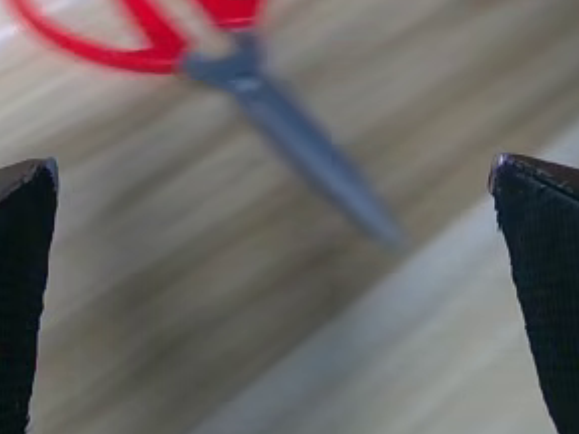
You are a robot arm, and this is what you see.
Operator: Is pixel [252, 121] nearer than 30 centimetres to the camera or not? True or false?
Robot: true
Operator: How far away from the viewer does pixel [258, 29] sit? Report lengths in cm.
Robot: Approximately 24.8 centimetres.
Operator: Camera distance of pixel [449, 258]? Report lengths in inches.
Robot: Maybe 8.2 inches.
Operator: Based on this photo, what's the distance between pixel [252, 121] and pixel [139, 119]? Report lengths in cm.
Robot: Roughly 3.3 centimetres in a straight line.
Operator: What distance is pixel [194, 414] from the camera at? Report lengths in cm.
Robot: 18.8 centimetres.
